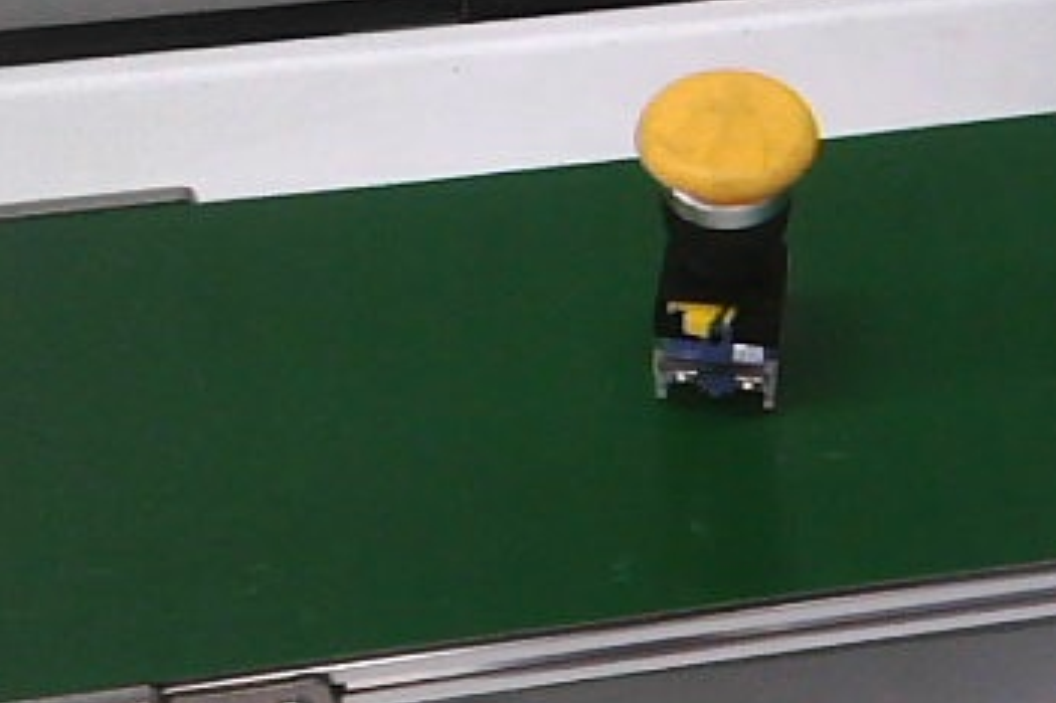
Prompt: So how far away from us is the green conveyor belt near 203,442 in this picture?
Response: 35 cm

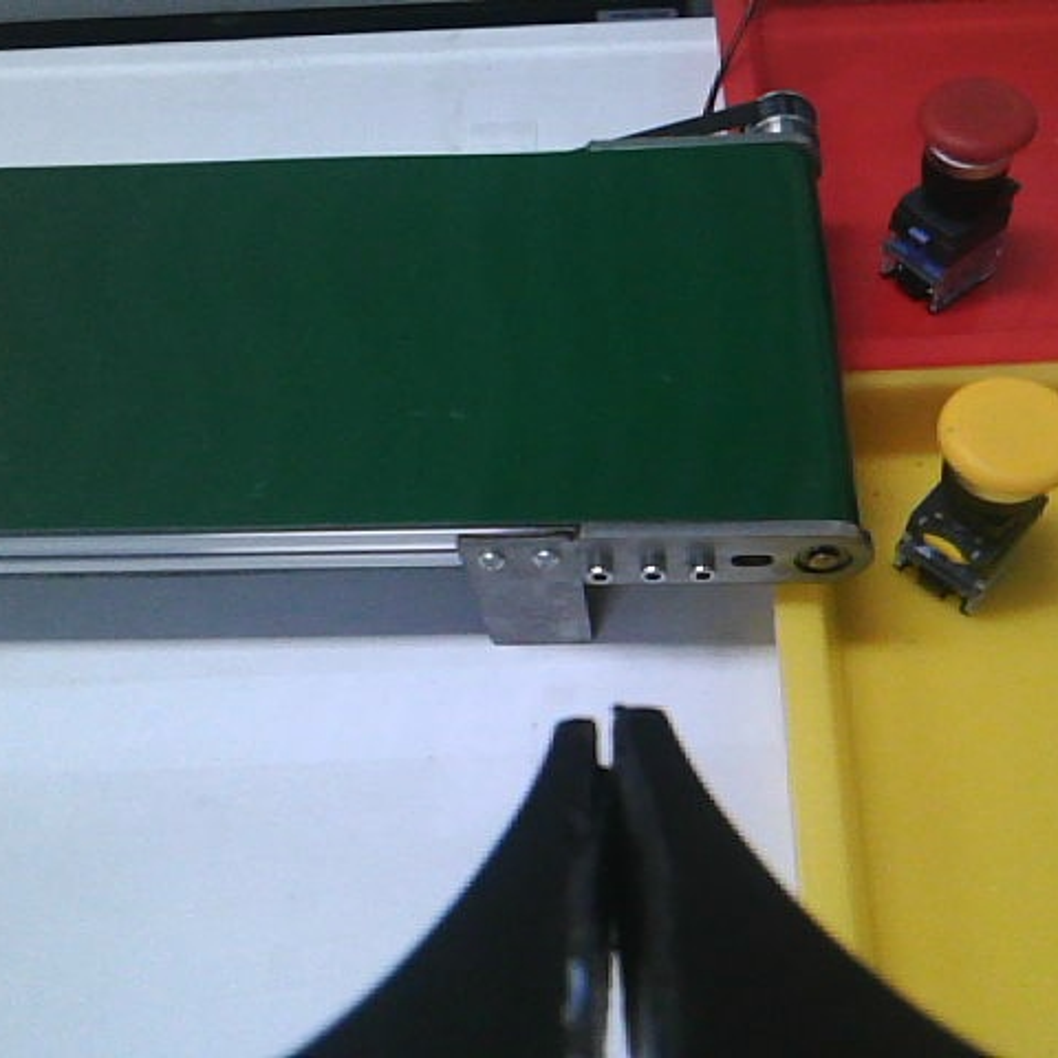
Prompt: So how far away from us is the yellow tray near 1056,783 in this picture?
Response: 32 cm

